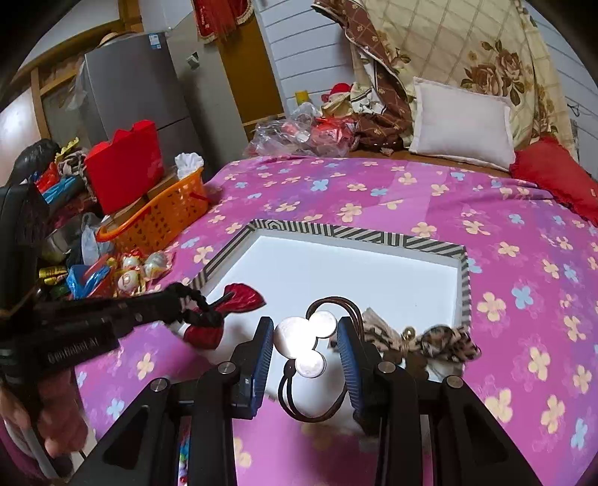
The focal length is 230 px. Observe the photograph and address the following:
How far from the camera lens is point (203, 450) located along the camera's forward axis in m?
0.04

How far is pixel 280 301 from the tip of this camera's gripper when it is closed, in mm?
155

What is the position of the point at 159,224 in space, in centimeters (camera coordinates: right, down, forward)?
(-32.9, -9.6, 45.8)

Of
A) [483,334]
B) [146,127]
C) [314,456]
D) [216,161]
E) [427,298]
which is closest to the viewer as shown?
[314,456]

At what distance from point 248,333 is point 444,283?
24.1 cm

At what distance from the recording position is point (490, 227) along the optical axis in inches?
11.23

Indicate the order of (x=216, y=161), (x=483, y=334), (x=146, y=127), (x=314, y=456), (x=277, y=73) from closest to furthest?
(x=314, y=456), (x=483, y=334), (x=146, y=127), (x=277, y=73), (x=216, y=161)

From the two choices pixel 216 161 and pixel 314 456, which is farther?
pixel 216 161

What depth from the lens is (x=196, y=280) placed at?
0.988ft

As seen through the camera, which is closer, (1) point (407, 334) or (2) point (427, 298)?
(1) point (407, 334)

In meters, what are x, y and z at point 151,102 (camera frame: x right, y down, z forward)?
(-0.846, -0.923, 0.850)

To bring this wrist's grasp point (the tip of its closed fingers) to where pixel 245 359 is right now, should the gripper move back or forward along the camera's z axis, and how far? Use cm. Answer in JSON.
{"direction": "back", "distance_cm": 4.4}

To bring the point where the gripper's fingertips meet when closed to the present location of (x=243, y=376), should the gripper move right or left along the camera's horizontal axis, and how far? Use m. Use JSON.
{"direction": "left", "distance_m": 0.022}

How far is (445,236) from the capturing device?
0.30m

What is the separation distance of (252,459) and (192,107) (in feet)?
6.26

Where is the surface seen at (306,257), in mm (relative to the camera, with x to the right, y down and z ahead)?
(8, -11, 328)

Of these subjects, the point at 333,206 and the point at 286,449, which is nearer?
the point at 286,449

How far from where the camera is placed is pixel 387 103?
657mm

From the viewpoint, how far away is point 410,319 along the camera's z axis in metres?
0.22

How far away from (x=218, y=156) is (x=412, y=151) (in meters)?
1.38

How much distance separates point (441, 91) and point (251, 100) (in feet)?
3.34

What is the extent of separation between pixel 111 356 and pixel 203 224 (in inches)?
14.44

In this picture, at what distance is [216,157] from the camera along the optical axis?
151.8 centimetres

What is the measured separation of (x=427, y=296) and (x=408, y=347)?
81 mm

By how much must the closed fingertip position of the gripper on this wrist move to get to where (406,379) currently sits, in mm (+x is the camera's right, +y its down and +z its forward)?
(36, 3, -62)

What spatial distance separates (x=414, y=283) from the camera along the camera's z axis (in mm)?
250

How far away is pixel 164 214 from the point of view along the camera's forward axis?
0.47 metres
